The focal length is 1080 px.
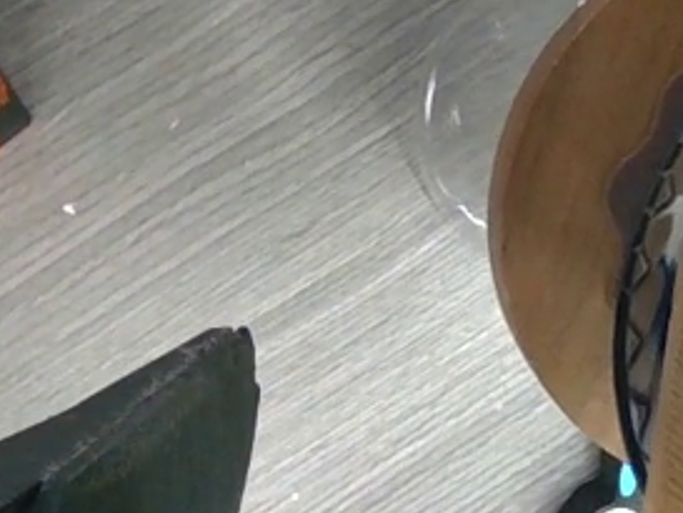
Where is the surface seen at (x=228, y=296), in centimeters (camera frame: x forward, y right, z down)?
(32.2, -3.0, 1.1)

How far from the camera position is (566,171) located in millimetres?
169

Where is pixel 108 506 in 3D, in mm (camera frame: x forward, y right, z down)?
(105, -21, 23)

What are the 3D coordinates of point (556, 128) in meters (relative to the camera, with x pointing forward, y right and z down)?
(0.168, 0.034, -0.020)

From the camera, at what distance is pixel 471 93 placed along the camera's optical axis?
312mm

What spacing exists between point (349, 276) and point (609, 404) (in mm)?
151

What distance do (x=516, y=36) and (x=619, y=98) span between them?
14.7 cm

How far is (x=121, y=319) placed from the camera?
32.1 centimetres

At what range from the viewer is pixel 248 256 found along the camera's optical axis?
0.319 metres

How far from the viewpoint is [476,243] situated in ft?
1.061

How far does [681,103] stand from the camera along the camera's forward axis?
166 millimetres

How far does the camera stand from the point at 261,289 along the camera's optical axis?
32.2cm

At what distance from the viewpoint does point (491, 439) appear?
1.115 feet

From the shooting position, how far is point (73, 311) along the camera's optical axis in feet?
1.049

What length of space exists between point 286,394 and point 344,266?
0.139 feet

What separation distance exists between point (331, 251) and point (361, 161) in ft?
0.091
